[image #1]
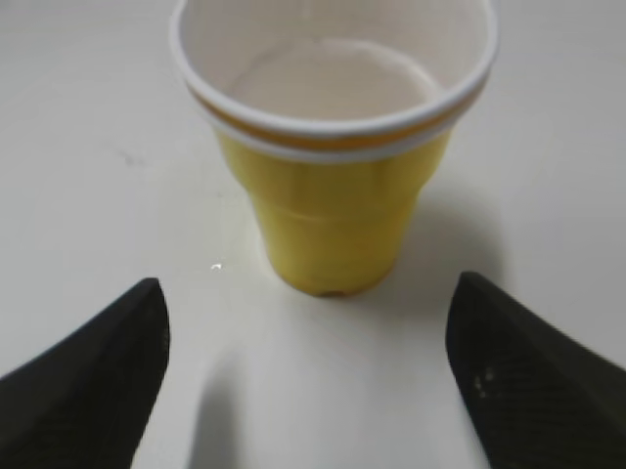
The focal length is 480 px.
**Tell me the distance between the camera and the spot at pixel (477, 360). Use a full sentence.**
The depth of the spot at pixel (477, 360) is 10.5cm.

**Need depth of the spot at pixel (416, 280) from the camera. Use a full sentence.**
The camera sees the spot at pixel (416, 280) at a depth of 15.8cm.

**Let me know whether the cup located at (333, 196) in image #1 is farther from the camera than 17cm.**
No

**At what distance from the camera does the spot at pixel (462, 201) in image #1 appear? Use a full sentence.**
The distance between the lens and the spot at pixel (462, 201) in image #1 is 17.6cm.

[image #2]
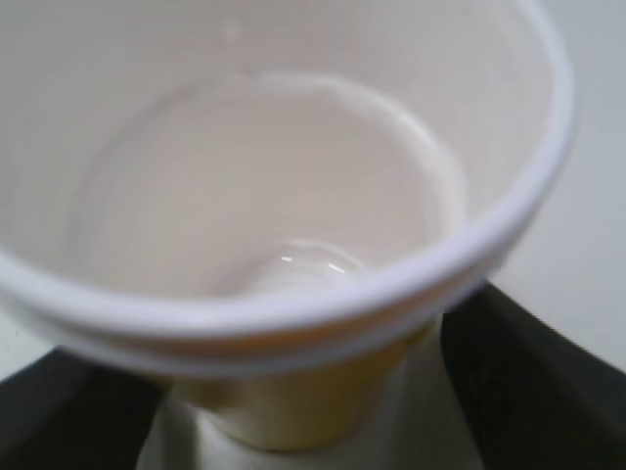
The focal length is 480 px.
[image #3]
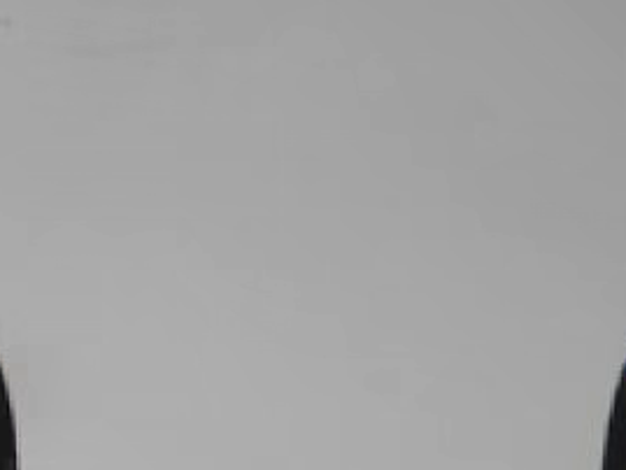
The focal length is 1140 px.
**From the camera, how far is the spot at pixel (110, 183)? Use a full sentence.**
The picture puts the spot at pixel (110, 183) at a depth of 39.5cm.

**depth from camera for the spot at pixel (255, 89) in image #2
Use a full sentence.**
The spot at pixel (255, 89) in image #2 is at a depth of 9.6cm.

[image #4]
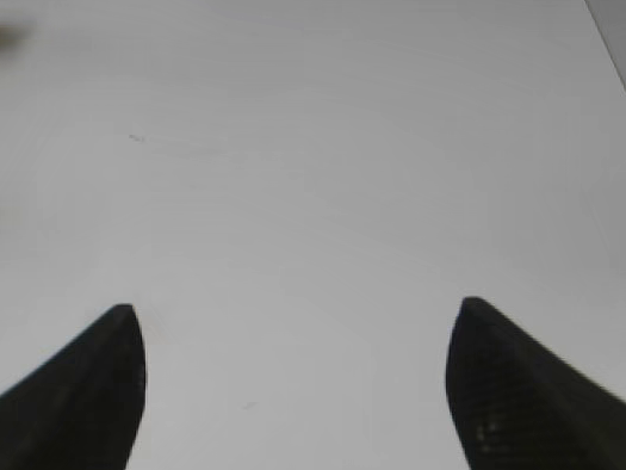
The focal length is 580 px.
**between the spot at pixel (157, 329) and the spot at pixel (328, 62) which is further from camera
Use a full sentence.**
In this photo, of the spot at pixel (157, 329) and the spot at pixel (328, 62), the more distant one is the spot at pixel (328, 62).

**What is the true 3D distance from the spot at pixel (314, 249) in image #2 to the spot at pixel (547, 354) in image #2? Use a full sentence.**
The spot at pixel (314, 249) in image #2 and the spot at pixel (547, 354) in image #2 sit about 5.8cm from each other.

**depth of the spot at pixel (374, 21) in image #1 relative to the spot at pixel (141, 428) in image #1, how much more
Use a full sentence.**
Along the optical axis, the spot at pixel (374, 21) in image #1 is offset behind the spot at pixel (141, 428) in image #1 by 2.9cm.

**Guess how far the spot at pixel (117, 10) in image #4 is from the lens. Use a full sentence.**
Along the camera's viewing axis, the spot at pixel (117, 10) in image #4 is 53.0cm out.

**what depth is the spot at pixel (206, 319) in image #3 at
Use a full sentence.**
The spot at pixel (206, 319) in image #3 lies at roughly 36.5cm from the camera.

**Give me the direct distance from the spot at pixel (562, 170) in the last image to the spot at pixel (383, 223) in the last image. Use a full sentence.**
The spot at pixel (562, 170) in the last image and the spot at pixel (383, 223) in the last image are 15.2cm apart.

